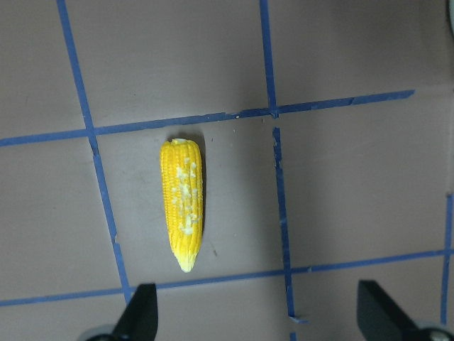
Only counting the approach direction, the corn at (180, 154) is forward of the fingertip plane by 237 mm.
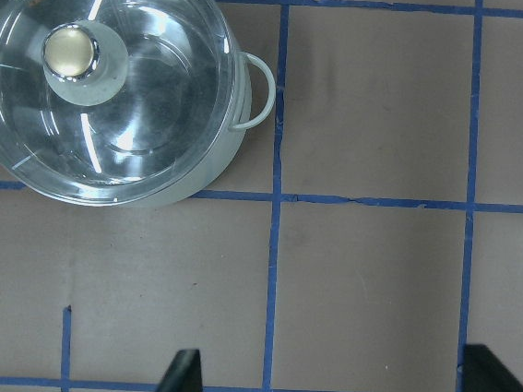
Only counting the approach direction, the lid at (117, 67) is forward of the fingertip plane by 200 mm.
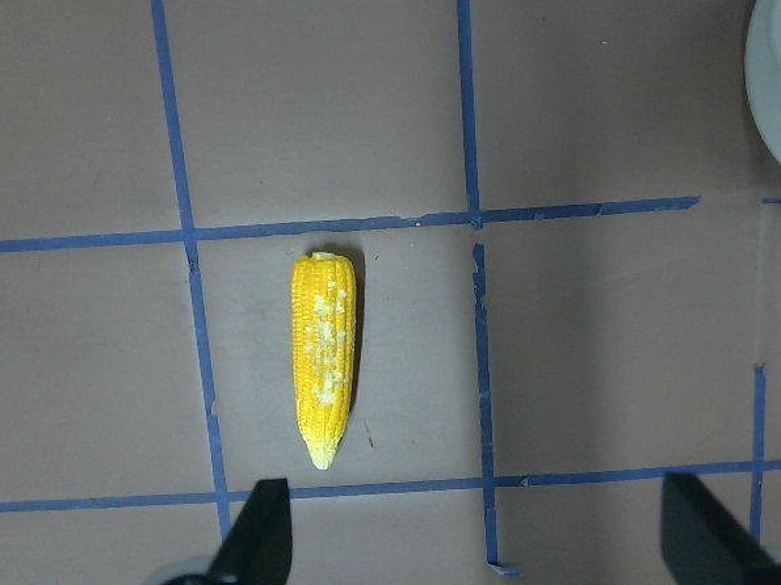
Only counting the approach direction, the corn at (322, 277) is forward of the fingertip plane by 312 mm.
